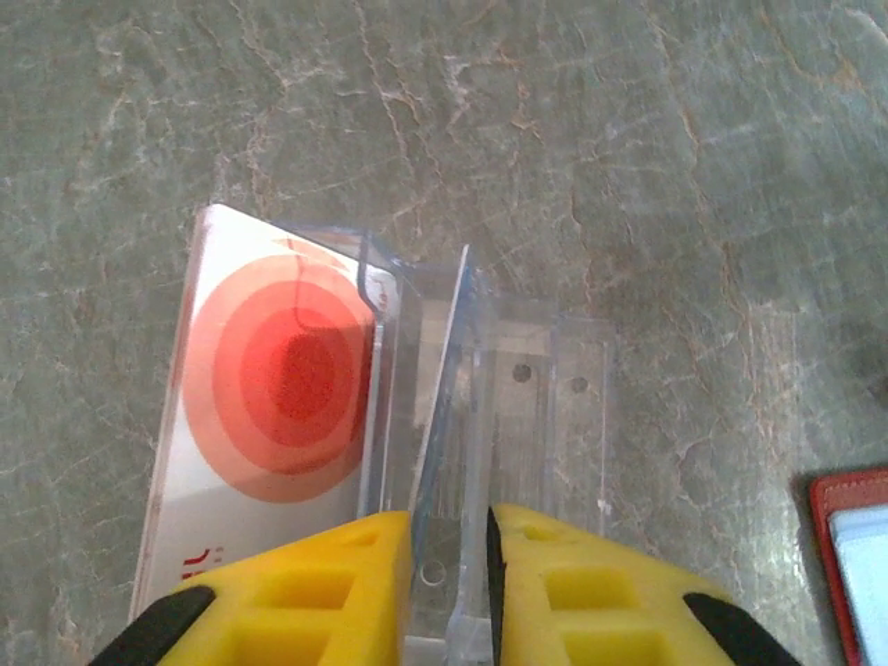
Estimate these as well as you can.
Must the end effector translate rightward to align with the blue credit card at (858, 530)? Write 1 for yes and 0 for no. 1
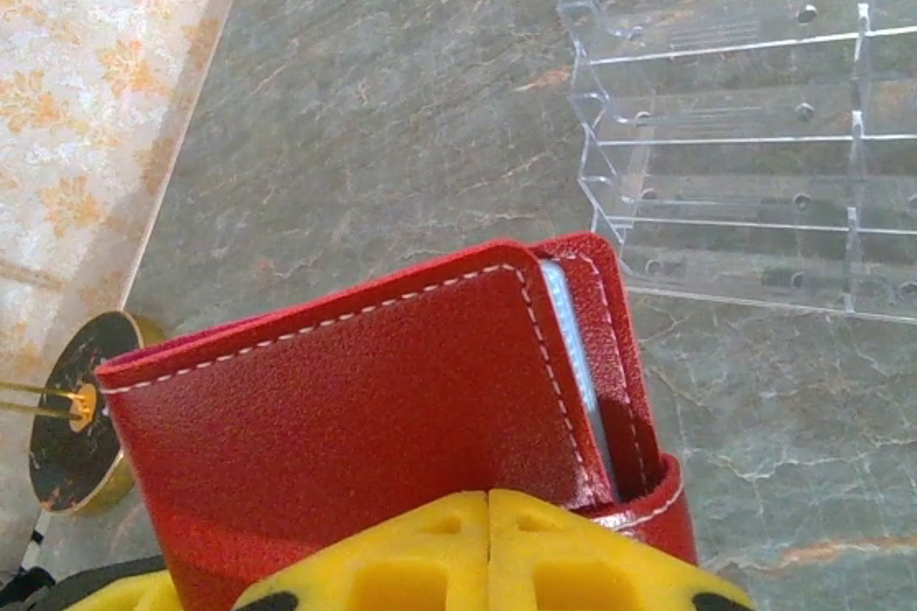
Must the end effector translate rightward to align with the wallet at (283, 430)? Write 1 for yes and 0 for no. 0
